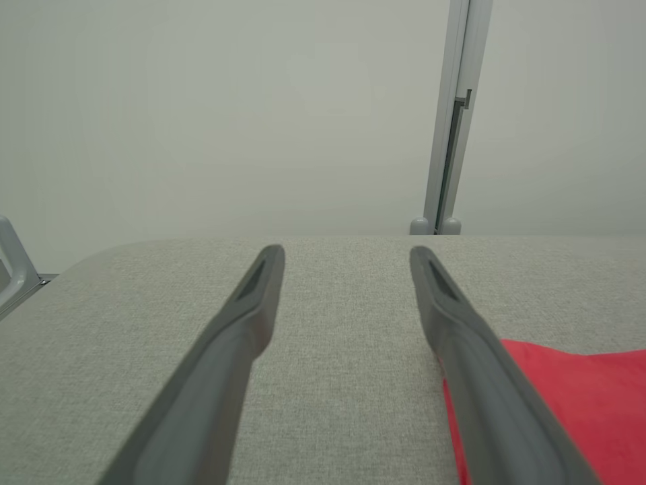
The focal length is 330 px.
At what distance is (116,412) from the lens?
222mm

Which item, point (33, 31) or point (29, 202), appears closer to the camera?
point (33, 31)

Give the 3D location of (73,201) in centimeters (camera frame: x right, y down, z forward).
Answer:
(-59.0, -9.9, 82.5)

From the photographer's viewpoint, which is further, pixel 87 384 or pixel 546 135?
pixel 546 135

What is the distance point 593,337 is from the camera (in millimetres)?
238

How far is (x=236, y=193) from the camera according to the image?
2.468 feet

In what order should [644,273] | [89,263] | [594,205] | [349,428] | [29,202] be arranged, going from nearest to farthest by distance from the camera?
[349,428] < [644,273] < [89,263] < [594,205] < [29,202]

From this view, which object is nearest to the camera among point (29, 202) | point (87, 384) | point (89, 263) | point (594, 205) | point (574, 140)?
point (87, 384)

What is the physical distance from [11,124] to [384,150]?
806mm

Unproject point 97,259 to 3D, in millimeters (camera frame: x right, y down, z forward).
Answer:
(-275, 21, 427)

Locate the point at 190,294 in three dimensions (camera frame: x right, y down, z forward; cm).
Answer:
(-12.4, 4.9, 32.7)

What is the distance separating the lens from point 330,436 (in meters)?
0.20

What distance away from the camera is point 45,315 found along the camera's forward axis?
0.33 meters

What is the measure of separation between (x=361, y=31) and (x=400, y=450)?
60.8 centimetres

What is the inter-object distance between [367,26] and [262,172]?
34.7cm

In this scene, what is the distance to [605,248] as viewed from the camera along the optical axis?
0.36 m

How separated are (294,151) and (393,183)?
21.8cm

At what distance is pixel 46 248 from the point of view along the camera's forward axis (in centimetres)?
91.9

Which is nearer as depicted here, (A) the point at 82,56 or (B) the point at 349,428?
(B) the point at 349,428

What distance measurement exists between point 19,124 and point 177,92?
38.4cm

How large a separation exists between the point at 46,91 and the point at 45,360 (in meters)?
0.67

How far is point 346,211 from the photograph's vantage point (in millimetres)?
739

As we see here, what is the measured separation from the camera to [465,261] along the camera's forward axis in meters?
0.35
